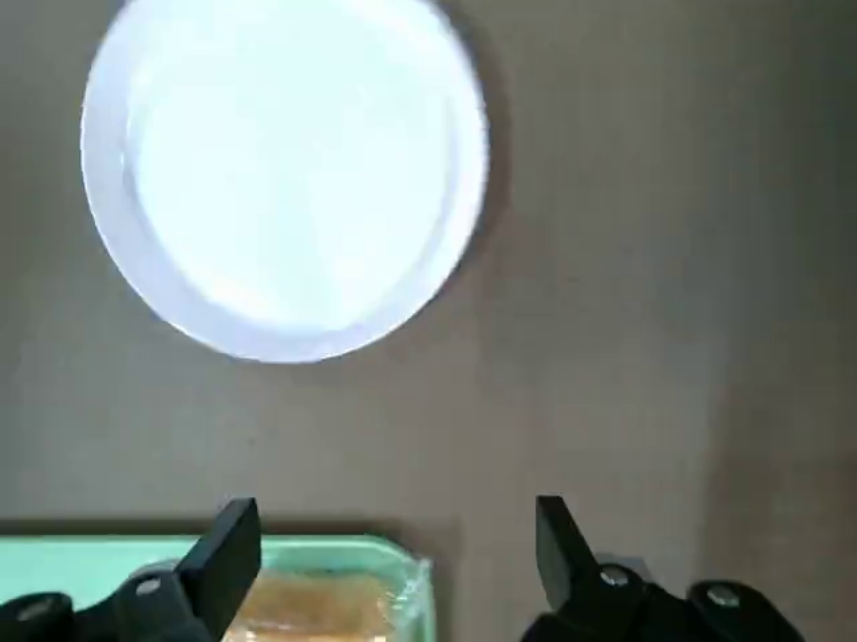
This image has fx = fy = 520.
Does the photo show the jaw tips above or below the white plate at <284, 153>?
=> Below.
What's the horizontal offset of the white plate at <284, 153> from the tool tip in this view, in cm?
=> 6.2 centimetres left.
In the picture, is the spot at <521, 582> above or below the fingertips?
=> Below.
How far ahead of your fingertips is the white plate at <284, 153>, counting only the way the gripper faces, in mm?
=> 107 millimetres.
